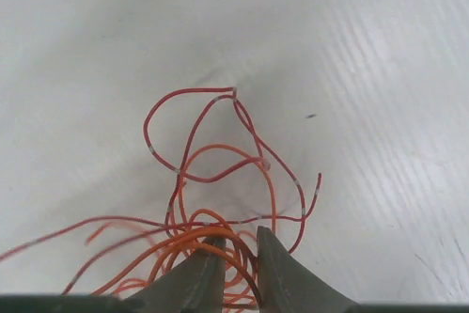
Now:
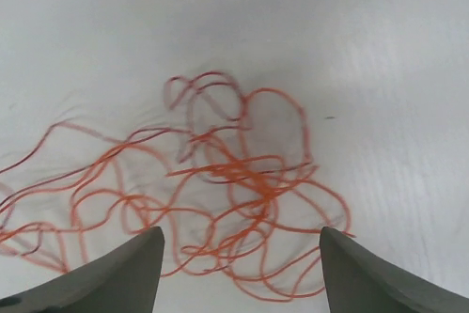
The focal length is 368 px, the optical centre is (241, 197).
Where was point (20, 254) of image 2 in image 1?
out of view
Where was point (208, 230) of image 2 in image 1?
hidden
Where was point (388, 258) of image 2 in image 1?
[417, 269]
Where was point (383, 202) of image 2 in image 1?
[397, 205]
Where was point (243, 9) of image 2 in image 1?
[185, 13]
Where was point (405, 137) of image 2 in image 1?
[407, 123]
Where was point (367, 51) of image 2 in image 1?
[338, 29]
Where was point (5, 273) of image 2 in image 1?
out of view
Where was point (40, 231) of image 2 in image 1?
hidden
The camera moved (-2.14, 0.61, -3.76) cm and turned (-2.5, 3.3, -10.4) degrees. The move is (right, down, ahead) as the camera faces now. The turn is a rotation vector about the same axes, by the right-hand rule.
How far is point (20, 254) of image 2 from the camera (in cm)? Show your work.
Same point in image 1: out of view, so can't triangulate
Depth ~ 29.5 cm
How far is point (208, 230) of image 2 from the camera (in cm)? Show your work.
Same point in image 1: hidden, so can't triangulate
Depth ~ 26.2 cm
